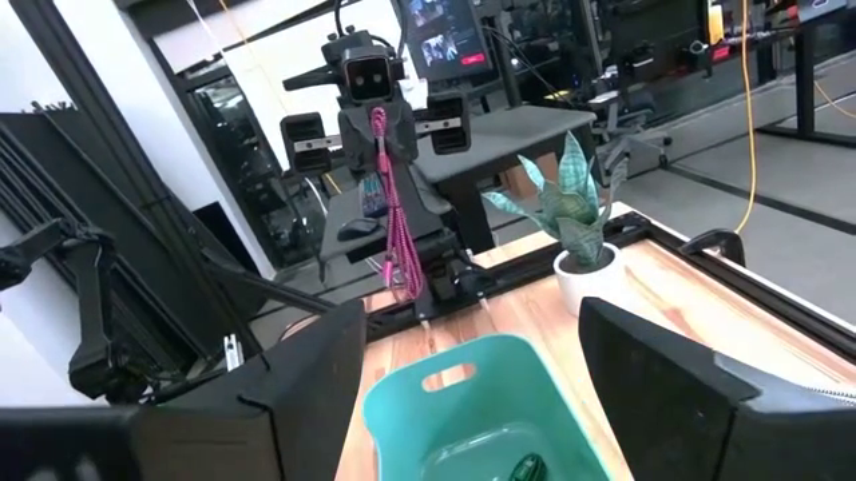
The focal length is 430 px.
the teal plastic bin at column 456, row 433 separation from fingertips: 43.1cm.
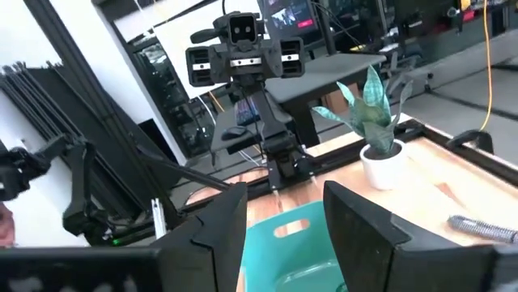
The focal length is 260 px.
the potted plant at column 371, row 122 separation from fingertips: 44.2cm.
